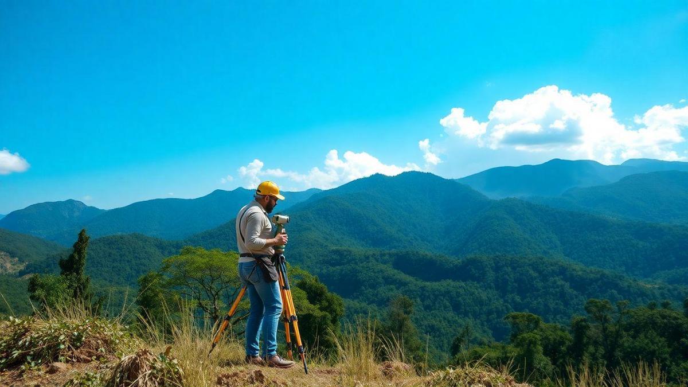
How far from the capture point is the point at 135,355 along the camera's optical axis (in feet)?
8.54

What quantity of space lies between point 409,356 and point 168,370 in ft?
8.33

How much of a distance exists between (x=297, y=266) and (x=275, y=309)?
16677mm

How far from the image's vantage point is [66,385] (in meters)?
2.68

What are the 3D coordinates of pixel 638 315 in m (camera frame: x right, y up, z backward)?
(29.08, -12.06, -35.50)

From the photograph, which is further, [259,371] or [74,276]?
[74,276]

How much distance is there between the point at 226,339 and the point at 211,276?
46.9 feet

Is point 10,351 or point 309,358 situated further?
point 309,358

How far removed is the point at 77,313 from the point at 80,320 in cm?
46

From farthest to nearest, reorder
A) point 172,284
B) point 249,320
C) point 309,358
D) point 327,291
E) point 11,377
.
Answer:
point 327,291 → point 172,284 → point 309,358 → point 249,320 → point 11,377

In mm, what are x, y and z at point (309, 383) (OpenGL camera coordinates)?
(-326, -1789, -3377)

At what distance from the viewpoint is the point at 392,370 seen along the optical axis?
385cm

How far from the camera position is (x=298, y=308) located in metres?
19.5

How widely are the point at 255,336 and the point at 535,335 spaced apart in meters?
35.2

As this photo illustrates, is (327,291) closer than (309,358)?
No

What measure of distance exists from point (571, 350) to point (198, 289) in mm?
36051

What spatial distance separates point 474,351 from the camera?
32.2 m

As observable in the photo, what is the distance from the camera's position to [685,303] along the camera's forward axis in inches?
1406

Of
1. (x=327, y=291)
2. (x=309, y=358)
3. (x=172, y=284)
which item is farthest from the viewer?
(x=327, y=291)

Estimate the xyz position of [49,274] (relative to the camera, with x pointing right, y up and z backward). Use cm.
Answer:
(-1717, -471, -2095)

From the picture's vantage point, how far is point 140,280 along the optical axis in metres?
19.7

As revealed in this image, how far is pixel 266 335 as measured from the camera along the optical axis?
3918 millimetres

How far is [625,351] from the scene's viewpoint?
32688 mm
